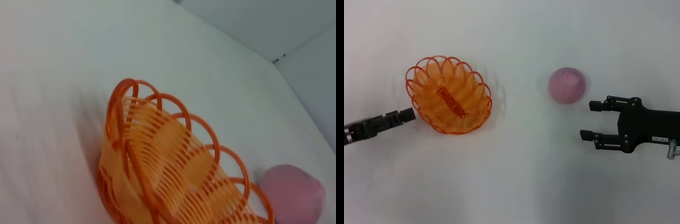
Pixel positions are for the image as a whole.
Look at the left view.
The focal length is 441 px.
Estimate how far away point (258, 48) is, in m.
0.81
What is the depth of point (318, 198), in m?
0.39
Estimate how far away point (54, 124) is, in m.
0.25
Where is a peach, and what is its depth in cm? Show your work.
Location: (292, 197)
Edge pixels: (266, 196), (325, 196)
Span in pixels = 325 - 266 = 59 px
True span ≈ 5.2 cm
Distance = focal length × true span / span in pixels = 441 × 5.2 / 59 = 38.9 cm
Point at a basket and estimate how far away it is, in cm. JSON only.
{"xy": [168, 170], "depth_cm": 28.5}
